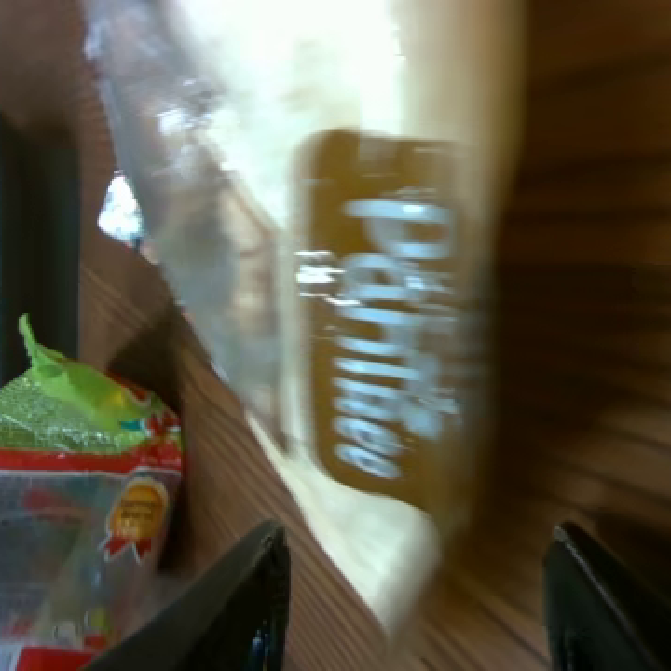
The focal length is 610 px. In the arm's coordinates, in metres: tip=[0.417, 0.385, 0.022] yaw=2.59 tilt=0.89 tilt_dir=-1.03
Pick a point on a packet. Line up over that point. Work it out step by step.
Packet: at (314, 120)
Going straight down, the gripper lands at: (533, 509)
Offset right in the picture ≈ -0.011 m
Offset up in the picture ≈ 0.068 m
Picture right, in the arm's axes = (cos(yaw), sin(yaw)) = (cos(2.59), sin(2.59)) = (-0.852, 0.524)
Picture up, in the arm's axes = (-sin(yaw), cos(yaw)) = (-0.524, -0.852)
Move = offset right × picture right + offset up × picture up = -0.011 × (-0.852, 0.524) + 0.068 × (-0.524, -0.852) = (-0.026, -0.064) m
New position = tip + move = (0.417, 0.385) + (-0.026, -0.064) = (0.391, 0.321) m
Length of the move = √((-0.026)² + (-0.064)²) = 0.069 m
Lined up before the move (within 0.02 m)? 0.069 ≥ 0.02, so no
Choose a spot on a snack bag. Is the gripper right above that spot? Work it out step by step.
Snack bag: at (73, 465)
Going straight down, the gripper lands at: (533, 509)
Offset right in the picture ≈ -0.202 m
Offset up in the picture ≈ -0.028 m (measured in the arm's xy plane; from this camera angle, the point appears above the landing spot)
Picture right, in the arm's axes = (cos(yaw), sin(yaw)) = (cos(2.59), sin(2.59)) = (-0.852, 0.524)
Picture up, in the arm's axes = (-sin(yaw), cos(yaw)) = (-0.524, -0.852)
Move = offset right × picture right + offset up × picture up = -0.202 × (-0.852, 0.524) + (-0.028) × (-0.524, -0.852) = (0.187, -0.082) m
New position = tip + move = (0.417, 0.385) + (0.187, -0.082) = (0.604, 0.303) m
Length of the move = √(0.187² + (-0.082)²) = 0.204 m
Lined up (within 0.02 m)? 0.204 ≥ 0.02, so no
